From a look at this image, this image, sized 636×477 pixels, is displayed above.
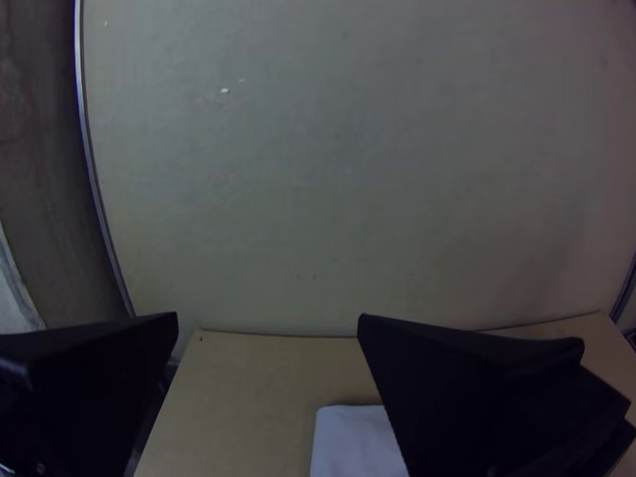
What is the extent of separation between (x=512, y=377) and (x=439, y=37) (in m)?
0.544

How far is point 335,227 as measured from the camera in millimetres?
538

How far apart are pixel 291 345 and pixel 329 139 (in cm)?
40.3

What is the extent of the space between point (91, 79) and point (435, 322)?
2.841ft

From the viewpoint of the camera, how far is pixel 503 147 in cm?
47.9

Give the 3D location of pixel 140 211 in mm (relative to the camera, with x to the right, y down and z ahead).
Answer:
(-341, -54, 518)

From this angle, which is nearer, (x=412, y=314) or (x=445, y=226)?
(x=445, y=226)

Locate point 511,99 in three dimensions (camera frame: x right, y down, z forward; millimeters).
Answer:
(375, -254, 442)

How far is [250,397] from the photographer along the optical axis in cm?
46.8

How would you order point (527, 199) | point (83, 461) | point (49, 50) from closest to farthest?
point (83, 461)
point (49, 50)
point (527, 199)

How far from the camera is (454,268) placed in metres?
0.572

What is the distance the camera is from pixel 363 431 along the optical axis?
1.285 feet

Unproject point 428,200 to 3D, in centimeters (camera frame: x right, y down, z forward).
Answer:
(20.0, -6.6, 51.9)

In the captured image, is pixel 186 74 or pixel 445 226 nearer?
pixel 186 74

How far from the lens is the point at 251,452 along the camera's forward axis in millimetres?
368

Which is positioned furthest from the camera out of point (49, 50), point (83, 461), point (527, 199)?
point (527, 199)

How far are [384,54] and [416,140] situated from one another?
0.152 m

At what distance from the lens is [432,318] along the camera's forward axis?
0.618m

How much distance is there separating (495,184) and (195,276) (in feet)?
2.020

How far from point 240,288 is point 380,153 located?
1.200 feet

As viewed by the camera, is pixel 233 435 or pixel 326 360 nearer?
pixel 233 435

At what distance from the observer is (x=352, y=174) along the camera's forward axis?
1.645 ft

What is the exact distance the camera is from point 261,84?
1.436 ft
